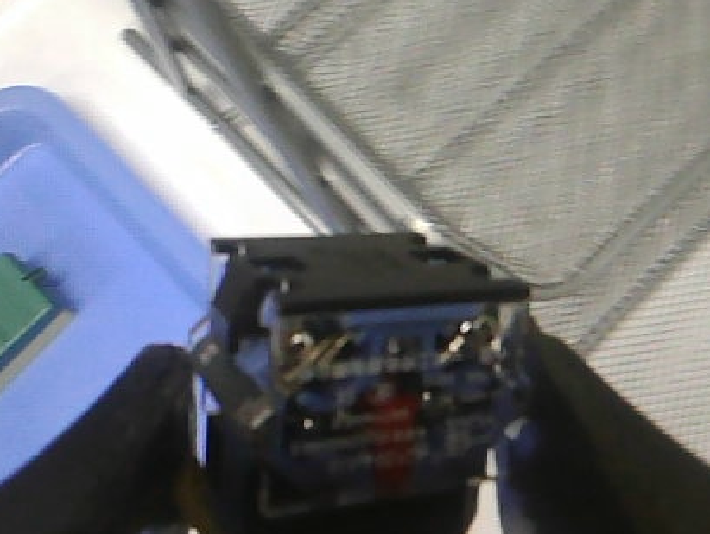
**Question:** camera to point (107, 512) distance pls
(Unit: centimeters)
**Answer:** About 8.1 cm

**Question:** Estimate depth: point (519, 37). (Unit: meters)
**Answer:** About 0.442 m

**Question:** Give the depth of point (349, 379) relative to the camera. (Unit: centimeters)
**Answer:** About 9.8 cm

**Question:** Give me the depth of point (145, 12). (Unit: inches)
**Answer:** About 14.4 in

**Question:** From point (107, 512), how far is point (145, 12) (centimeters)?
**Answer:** About 32.3 cm

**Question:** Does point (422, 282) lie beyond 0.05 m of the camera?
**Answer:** Yes

